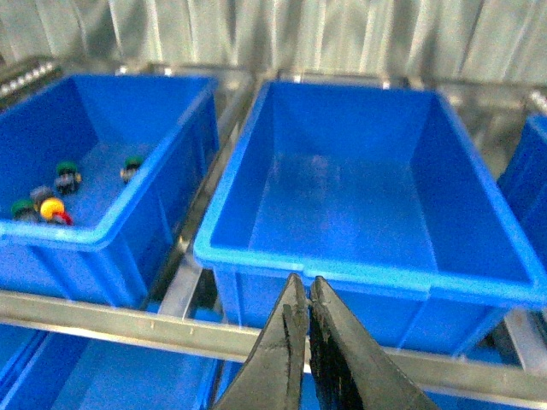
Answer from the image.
Along the viewing direction, how far away is point <273, 216>? Round it. Use a full sentence. From the lens, point <273, 216> is about 0.67 meters away.
Is the yellow button at <51, 207> further back in the scene than point <126, 173>? no
For this image, determine the depth of point <58, 288>. Round it. Use a full sentence. The depth at point <58, 288> is 0.47 meters.
